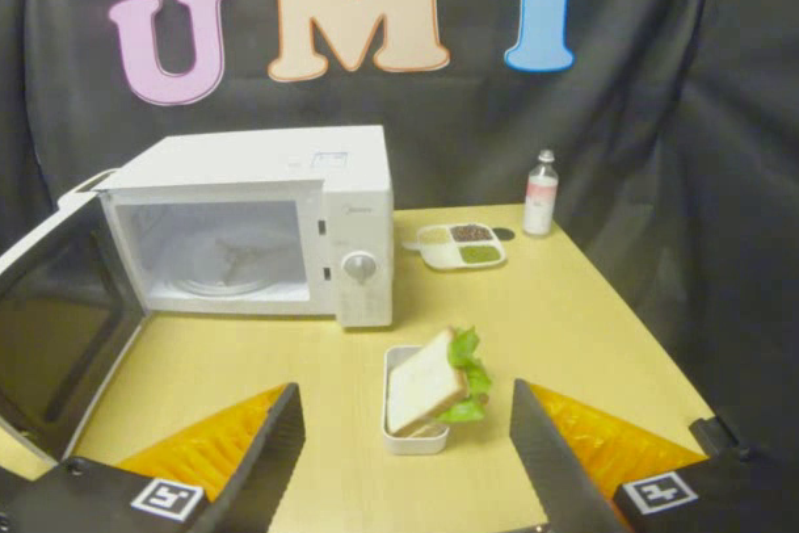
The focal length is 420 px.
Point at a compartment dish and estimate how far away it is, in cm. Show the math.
Location: (459, 244)
Opposite edges: (416, 249), (502, 244)
Size in pixels = √((502 − 416)² + (249 − 244)²) = 86 px
True size ≈ 16.7 cm
Distance = focal length × true size / size in pixels = 420 × 16.7 / 86 = 81.6 cm
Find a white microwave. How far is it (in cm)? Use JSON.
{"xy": [260, 219], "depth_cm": 78.4}
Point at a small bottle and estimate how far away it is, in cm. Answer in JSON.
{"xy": [539, 197], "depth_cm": 80.0}
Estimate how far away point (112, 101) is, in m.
0.739
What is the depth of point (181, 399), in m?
0.442
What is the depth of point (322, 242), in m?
0.532
